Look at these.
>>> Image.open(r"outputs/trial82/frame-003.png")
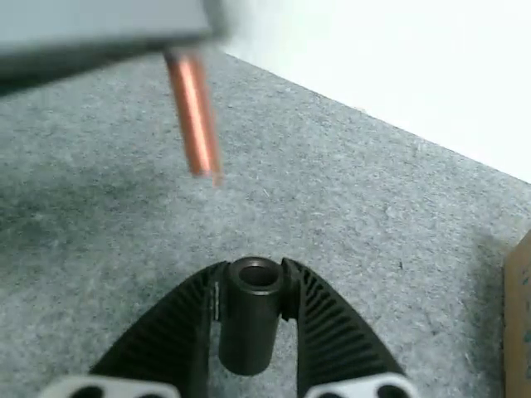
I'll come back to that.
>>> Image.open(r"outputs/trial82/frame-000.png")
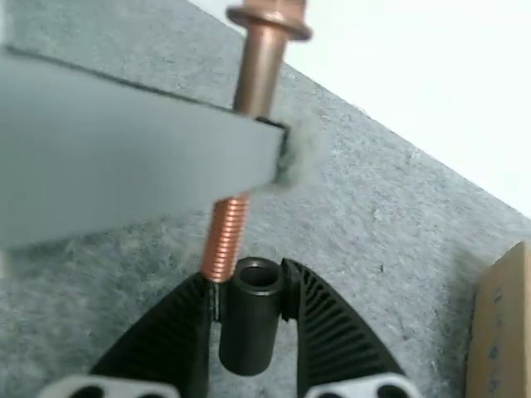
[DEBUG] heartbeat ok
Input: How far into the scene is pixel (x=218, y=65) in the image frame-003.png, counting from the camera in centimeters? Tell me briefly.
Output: That's 49.6 cm.
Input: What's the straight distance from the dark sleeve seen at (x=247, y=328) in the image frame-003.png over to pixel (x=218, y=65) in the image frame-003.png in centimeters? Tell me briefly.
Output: I'd say 44.2 cm.
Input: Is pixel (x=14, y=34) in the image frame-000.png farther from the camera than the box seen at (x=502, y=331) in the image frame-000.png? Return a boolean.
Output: true
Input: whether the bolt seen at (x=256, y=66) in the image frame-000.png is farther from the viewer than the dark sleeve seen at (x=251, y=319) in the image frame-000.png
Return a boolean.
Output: false
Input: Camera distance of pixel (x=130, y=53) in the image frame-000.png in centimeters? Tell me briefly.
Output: Close to 38.3 cm.
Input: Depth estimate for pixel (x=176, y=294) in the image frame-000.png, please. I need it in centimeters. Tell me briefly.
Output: About 10.3 cm from the camera.
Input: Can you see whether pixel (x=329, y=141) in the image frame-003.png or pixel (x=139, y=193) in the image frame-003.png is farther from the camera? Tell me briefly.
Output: Pixel (x=329, y=141) in the image frame-003.png sits farther back.
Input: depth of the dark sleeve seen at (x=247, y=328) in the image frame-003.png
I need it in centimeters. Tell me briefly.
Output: Looks like 11.6 cm.
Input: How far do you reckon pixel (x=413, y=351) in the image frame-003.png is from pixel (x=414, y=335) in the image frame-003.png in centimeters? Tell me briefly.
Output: I'd say 1.1 cm.
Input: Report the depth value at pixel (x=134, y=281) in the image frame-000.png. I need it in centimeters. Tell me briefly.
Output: Estimated at 20.8 cm.
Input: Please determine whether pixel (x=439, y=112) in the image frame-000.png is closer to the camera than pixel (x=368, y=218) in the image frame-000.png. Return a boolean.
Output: false
